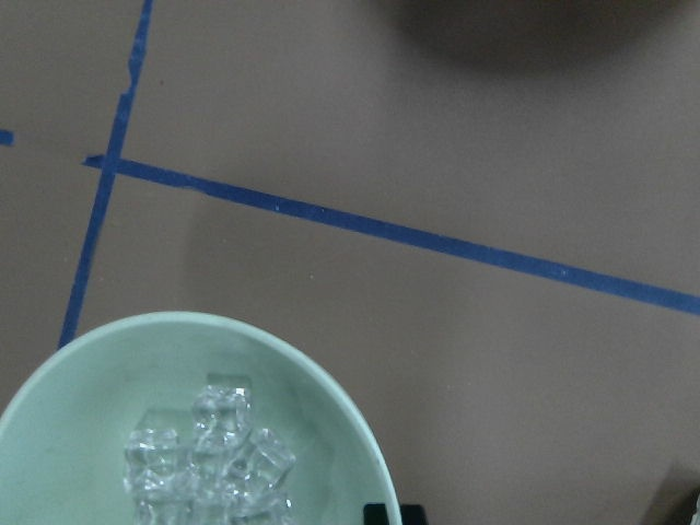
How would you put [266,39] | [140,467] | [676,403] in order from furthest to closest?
1. [266,39]
2. [676,403]
3. [140,467]

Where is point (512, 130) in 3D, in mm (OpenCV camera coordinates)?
(92, -74, 288)

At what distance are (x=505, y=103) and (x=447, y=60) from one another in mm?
42

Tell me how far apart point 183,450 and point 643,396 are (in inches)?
9.48

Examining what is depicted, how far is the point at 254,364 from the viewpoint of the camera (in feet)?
0.663

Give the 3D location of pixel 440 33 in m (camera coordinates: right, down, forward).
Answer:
(0.052, -0.132, 0.294)

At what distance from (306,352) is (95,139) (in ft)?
0.626

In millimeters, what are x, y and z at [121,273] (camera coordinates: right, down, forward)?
(-144, 8, 318)

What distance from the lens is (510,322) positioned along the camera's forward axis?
0.288 metres

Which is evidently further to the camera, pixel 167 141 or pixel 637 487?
pixel 167 141

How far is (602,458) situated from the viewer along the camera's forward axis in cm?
28.1

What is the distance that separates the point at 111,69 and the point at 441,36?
8.15 inches

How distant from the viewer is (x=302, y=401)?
0.205m

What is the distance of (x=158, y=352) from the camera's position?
0.194 m

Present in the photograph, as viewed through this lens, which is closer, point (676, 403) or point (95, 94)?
point (676, 403)

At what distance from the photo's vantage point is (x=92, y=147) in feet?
1.056

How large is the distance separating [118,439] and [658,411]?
273 millimetres

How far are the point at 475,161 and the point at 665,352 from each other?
0.487 ft

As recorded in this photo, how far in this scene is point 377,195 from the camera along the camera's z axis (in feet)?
0.978

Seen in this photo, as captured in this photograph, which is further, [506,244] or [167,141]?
[167,141]

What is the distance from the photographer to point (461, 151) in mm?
292

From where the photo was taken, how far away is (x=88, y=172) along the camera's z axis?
322 millimetres

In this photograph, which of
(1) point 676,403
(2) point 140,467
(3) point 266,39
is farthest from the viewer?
(3) point 266,39
